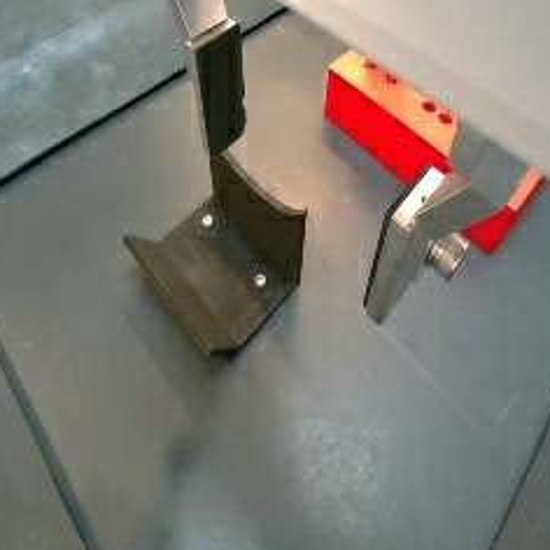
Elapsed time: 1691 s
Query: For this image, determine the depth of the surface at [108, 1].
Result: 43.8 cm
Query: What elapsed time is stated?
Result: 1691 s
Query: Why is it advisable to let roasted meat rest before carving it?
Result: Resting allows the meat to retain more of its juices when it is carved.
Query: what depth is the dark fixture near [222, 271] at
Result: 34.1 cm
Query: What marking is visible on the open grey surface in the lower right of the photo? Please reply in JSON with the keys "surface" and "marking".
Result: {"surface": "grey work surface", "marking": "thin, light scratch-like lines"}
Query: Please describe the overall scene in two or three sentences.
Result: A dark, cradle-shaped part with two screws in its base rests on a grey work surface. Two metal gripper fingers with dark pads extend into view from above. Behind the right-hand finger is a red block with holes in its top face.
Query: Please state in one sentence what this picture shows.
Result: The picture shows two metal gripper fingers with dark pads above a grey surface, on which a dark angled bracket-like part and a red block with holes are located.
